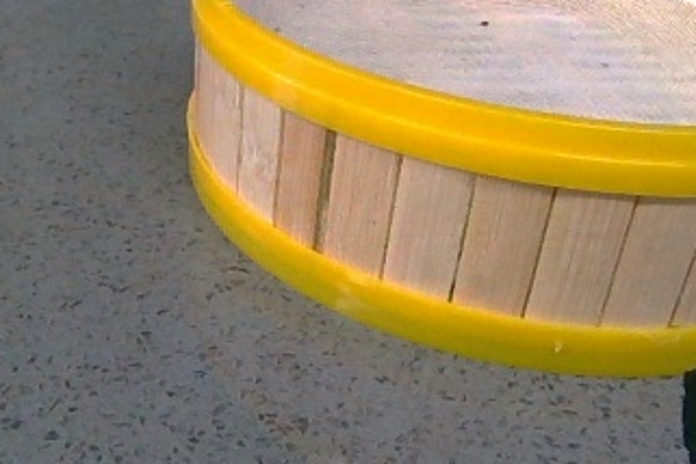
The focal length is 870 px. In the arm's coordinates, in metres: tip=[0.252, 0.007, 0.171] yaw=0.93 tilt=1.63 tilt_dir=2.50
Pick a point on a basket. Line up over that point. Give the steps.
Basket: pixel (491, 233)
Spot straight below the gripper: below the image
Offset right in the image ≈ 0.051 m
Offset up in the image ≈ 0.097 m
Image right, in the arm's axes = (cos(yaw), sin(yaw)) = (cos(0.93), sin(0.93)) = (0.598, 0.802)
Image up, in the arm's axes = (-sin(yaw), cos(yaw)) = (-0.802, 0.598)
Move = offset right × image right + offset up × image up = 0.051 × (0.598, 0.802) + 0.097 × (-0.802, 0.598) = (-0.047, 0.099) m
New position = tip + move = (0.252, 0.007) + (-0.047, 0.099) = (0.205, 0.106) m
Distance to move = √((-0.047)² + 0.099²) = 0.110 m
Lined up to begin with (within 0.02 m)? 0.110 ≥ 0.02, so no
